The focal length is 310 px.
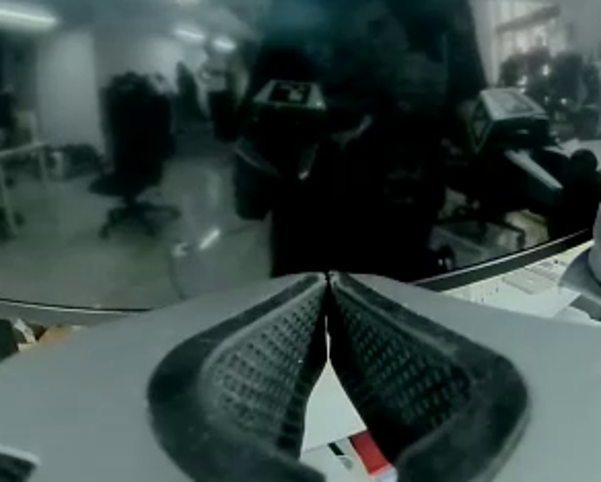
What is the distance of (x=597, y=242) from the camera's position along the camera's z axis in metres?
0.217

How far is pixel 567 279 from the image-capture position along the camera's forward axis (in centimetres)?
25.8

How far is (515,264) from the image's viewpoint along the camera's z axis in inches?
9.87

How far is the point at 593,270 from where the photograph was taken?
0.232 m
